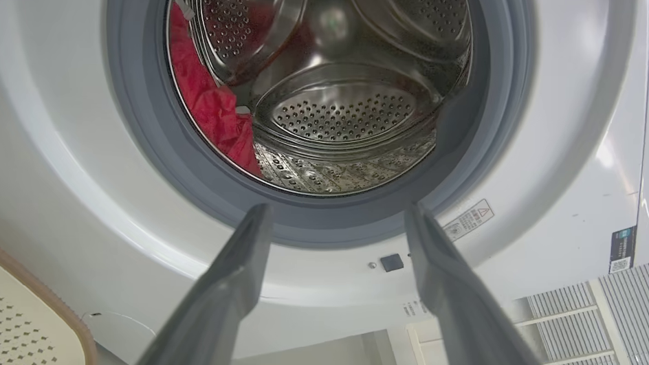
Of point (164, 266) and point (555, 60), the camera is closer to point (555, 60).
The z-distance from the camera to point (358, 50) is 63.1 centimetres.
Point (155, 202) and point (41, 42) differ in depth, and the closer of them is point (41, 42).
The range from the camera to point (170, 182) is 34.7 centimetres.
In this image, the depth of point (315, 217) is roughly 39.0 centimetres.
